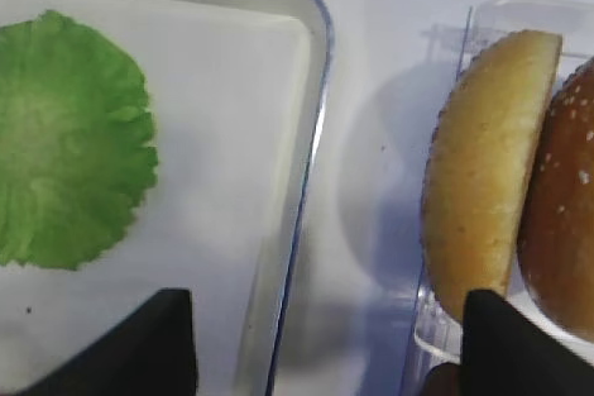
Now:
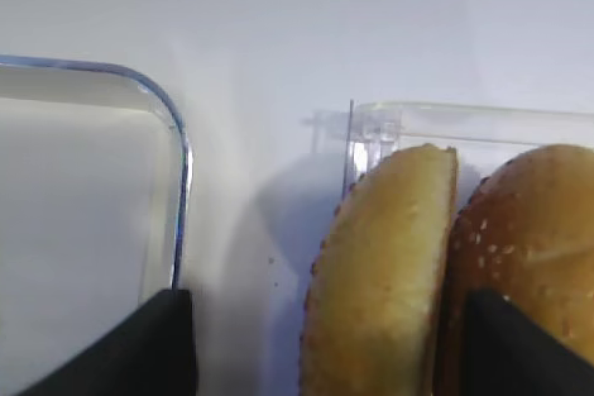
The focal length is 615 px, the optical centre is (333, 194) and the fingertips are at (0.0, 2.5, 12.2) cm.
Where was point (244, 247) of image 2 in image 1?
[361, 137]
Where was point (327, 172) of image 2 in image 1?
[438, 77]
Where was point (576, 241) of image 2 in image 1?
out of view
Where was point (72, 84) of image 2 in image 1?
out of view
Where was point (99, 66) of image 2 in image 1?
out of view
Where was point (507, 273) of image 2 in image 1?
out of view
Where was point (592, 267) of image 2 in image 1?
out of view
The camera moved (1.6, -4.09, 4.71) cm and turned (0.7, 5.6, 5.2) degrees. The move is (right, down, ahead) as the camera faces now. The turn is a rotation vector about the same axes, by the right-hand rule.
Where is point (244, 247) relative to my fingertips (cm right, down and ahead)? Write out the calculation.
Same point in image 1: (361, 137)
Lens distortion: small
Corrected for the turn = (361, 137) rotated by (-0.7, -5.6, -5.2) degrees = (296, 145)
Disparity in y = 145 - 247 = -102 px
Pixels from centre = 145 - 194 = -49 px
Depth = (focal length * move down - pixels from centre * move ahead) / disparity = (615 * (-4.09) - (-49) * 4.71) / (-102) = (-2515.35 - (-230.79)) / (-102) = -2284.56 / (-102) = 22.4 cm
Right of the camera = (x - centre x) * depth / focal length = (244 - 333) * 22.4 / 615 = -3.2 cm
Down from the camera = (y - centre y) * depth / focal length = (247 - 194) * 22.4 / 615 = 1.9 cm
From the fingertips = (right, down, depth) - fingertips = (-3.2, 1.9, 22.4) - (0.0, 2.5, 12.2) = (-3.2, -0.6, 10.2) cm
Would the fingertips close on that exact spot? no
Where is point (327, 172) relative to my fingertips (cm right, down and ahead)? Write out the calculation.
Same point in image 1: (438, 77)
Lens distortion: small
Corrected for the turn = (438, 77) rotated by (-0.7, -5.6, -5.2) degrees = (366, 80)
Disparity in y = 80 - 172 = -92 px
Pixels from centre = 80 - 194 = -114 px
Depth = (focal length * move down - pixels from centre * move ahead) / disparity = (615 * (-4.09) - (-114) * 4.71) / (-92) = (-2515.35 - (-536.94)) / (-92) = -1978.41 / (-92) = 21.5 cm
Right of the camera = (x - centre x) * depth / focal length = (327 - 333) * 21.5 / 615 = -0.2 cm
Down from the camera = (y - centre y) * depth / focal length = (172 - 194) * 21.5 / 615 = -0.8 cm
From the fingertips = (right, down, depth) - fingertips = (-0.2, -0.8, 21.5) - (0.0, 2.5, 12.2) = (-0.2, -3.3, 9.3) cm
Would the fingertips close on that exact spot? no
